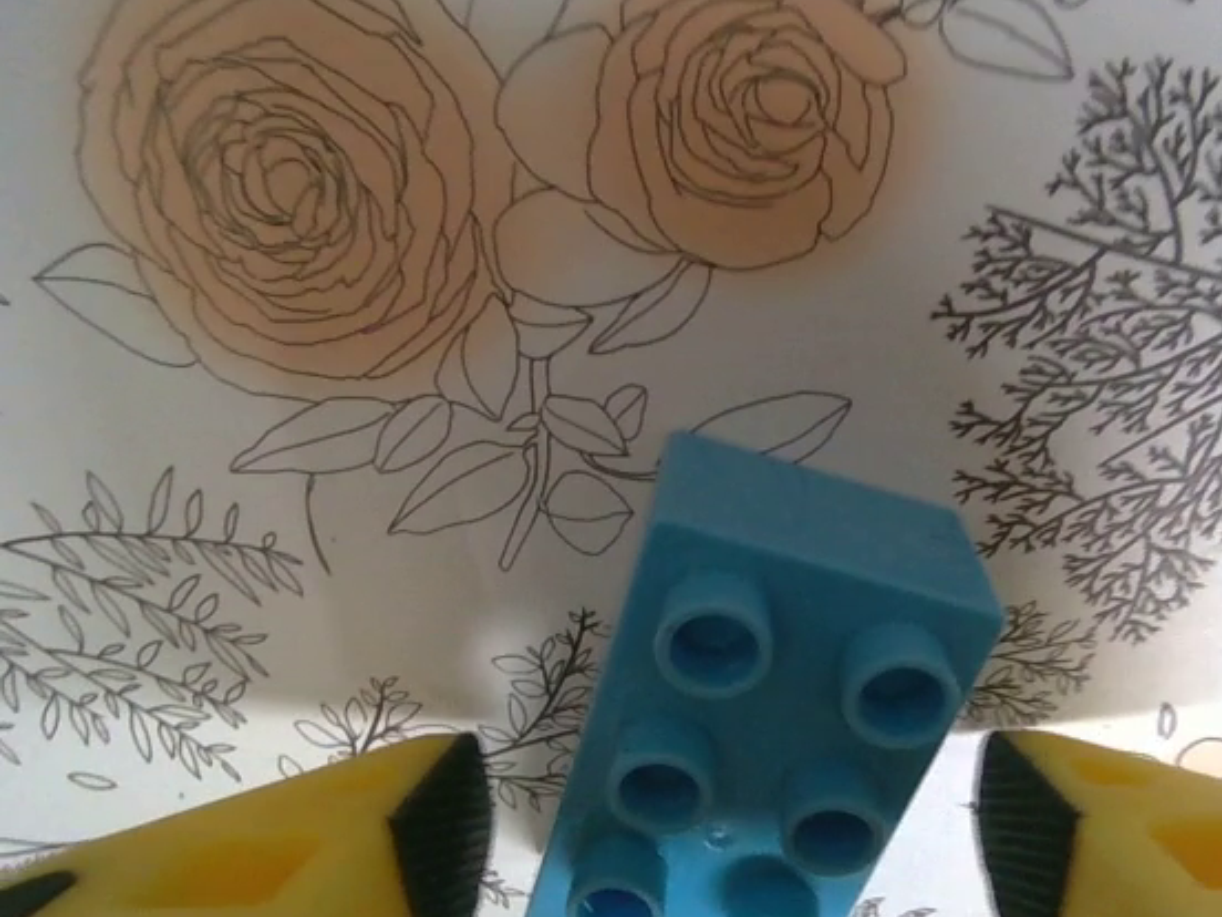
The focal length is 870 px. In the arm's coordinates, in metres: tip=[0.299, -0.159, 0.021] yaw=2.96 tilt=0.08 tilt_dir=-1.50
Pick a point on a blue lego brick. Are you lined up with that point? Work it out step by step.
Blue lego brick: at (775, 701)
Going straight down, the gripper lands at: (732, 773)
Offset right in the image ≈ 0.004 m
Offset up in the image ≈ 0.018 m
Image right, in the arm's axes = (cos(yaw), sin(yaw)) = (cos(2.96), sin(2.96)) = (-0.984, 0.181)
Image up, in the arm's axes = (-sin(yaw), cos(yaw)) = (-0.181, -0.984)
Move = offset right × image right + offset up × image up = 0.004 × (-0.984, 0.181) + 0.018 × (-0.181, -0.984) = (-0.007, -0.017) m
Goal = tip + move = (0.299, -0.159) + (-0.007, -0.017) = (0.292, -0.176) m
Length of the move = √((-0.007)² + (-0.017)²) = 0.018 m
Lined up (within 0.02 m)? 0.018 < 0.02, so yes
